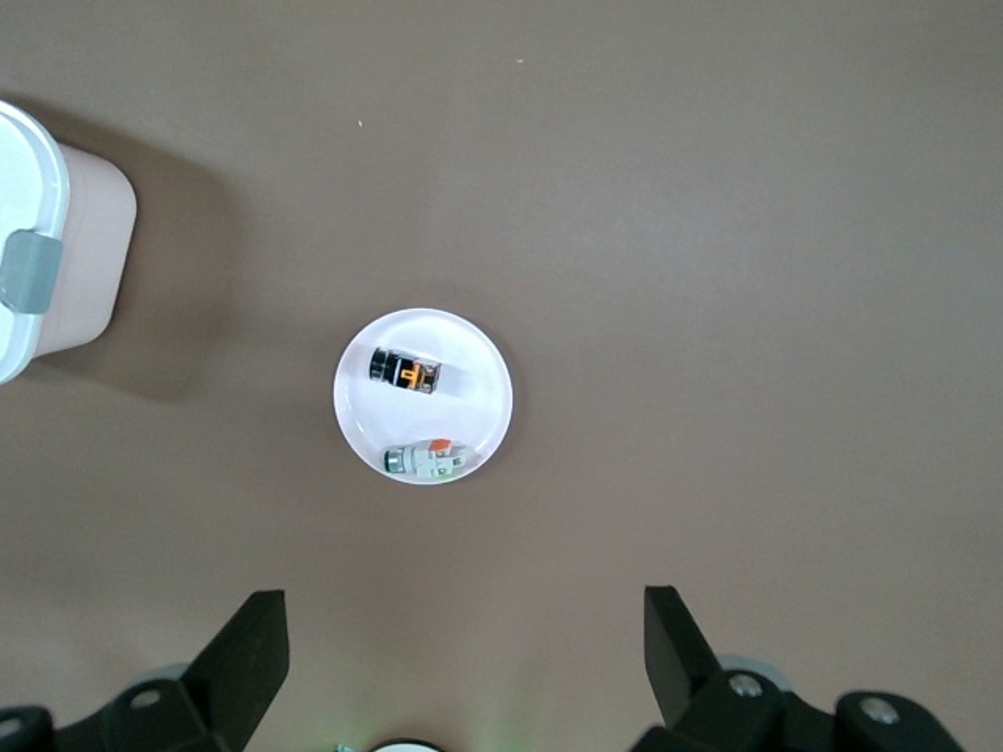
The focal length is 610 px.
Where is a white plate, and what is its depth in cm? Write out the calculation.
Position in the image: (467, 408)
Endpoints: (334, 396), (511, 396)
Apparent size = 511 - 334 = 177 px
Actual size ≈ 18.4 cm
Depth = focal length · actual size / apparent size = 610 · 18.4 / 177 = 63.4 cm
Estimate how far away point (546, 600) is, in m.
0.672
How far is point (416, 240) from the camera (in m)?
0.616
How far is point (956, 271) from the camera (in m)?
0.593
